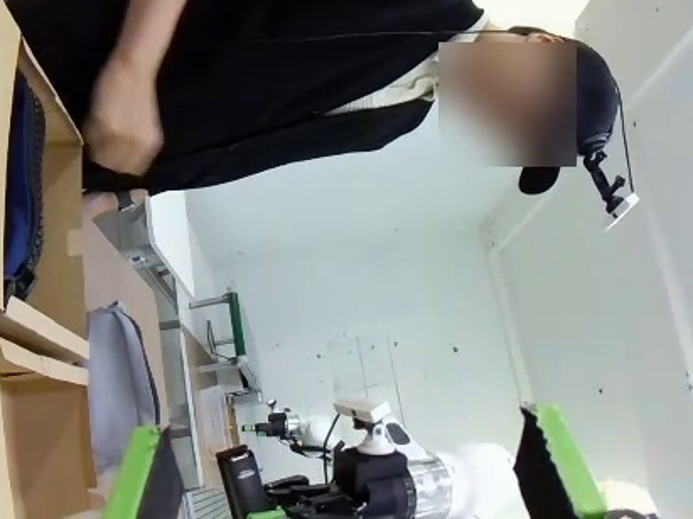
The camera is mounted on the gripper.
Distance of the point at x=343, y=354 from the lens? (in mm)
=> 3894 mm.
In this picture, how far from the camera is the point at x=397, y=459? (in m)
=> 0.636 m.
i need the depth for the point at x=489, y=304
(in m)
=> 4.131 m.
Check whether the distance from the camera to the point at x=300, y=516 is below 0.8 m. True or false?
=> True.
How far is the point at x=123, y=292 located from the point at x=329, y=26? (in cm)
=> 56.6 cm.
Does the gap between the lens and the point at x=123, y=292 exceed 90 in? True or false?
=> False.
